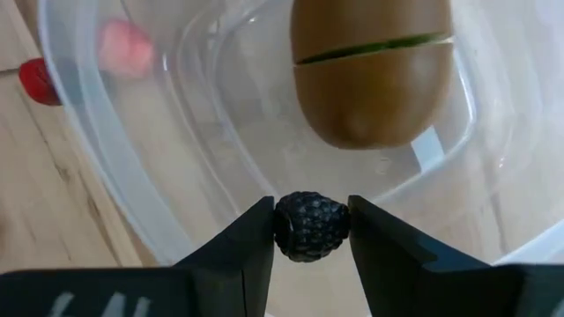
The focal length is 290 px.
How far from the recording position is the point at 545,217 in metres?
0.140

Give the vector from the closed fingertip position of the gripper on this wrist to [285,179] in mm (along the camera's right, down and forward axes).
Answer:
(-12, -9, 30)

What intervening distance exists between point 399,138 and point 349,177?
0.156ft

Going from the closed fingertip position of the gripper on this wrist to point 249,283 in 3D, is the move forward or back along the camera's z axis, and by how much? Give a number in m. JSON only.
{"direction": "back", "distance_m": 0.043}

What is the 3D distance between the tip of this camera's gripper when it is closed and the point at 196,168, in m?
0.064

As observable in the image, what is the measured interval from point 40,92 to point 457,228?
0.200m

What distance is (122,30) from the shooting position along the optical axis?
0.128 metres

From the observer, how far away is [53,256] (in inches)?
5.75

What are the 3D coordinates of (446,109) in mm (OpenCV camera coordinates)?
(74, -23, 132)

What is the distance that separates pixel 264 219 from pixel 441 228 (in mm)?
102

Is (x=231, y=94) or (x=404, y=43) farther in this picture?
(x=231, y=94)

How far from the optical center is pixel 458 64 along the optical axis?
0.129m

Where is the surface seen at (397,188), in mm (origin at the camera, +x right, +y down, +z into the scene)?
(53, 14, 139)

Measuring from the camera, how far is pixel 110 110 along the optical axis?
0.134 m

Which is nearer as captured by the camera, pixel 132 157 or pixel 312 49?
pixel 312 49

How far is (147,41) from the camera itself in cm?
12.9

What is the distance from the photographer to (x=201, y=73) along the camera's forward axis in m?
0.131

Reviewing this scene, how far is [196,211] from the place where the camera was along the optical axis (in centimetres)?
14.1

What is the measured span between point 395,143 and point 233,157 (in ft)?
0.245

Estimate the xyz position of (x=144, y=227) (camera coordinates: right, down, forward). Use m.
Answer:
(-0.072, 0.034, 0.143)

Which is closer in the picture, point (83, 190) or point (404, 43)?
point (404, 43)

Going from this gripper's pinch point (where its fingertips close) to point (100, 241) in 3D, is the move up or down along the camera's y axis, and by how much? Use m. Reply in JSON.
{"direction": "down", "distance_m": 0.023}

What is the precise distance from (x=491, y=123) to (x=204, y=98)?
135mm

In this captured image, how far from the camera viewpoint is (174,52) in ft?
0.426

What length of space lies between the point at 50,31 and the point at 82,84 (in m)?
0.026
